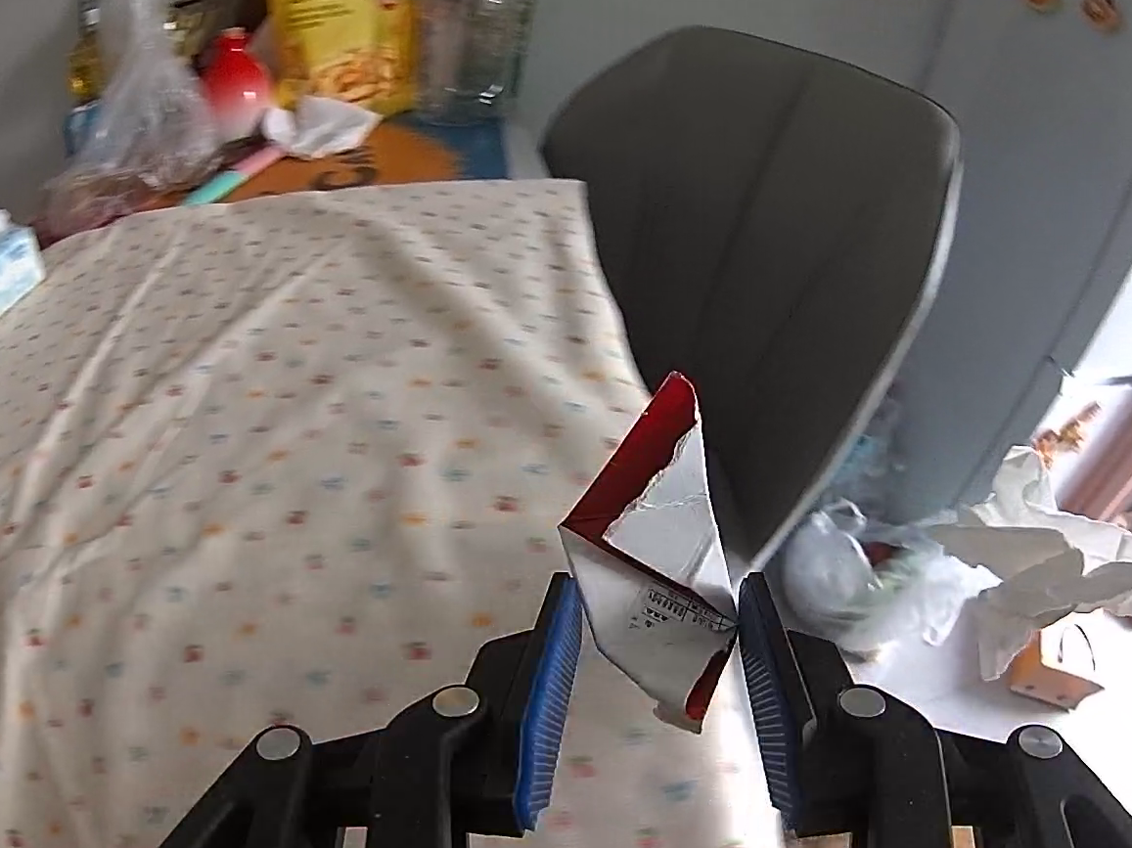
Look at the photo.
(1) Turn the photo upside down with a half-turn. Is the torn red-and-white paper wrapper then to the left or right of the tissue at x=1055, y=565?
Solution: Right.
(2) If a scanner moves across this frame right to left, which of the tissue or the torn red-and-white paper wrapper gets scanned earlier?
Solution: The tissue.
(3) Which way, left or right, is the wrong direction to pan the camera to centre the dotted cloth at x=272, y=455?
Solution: Right.
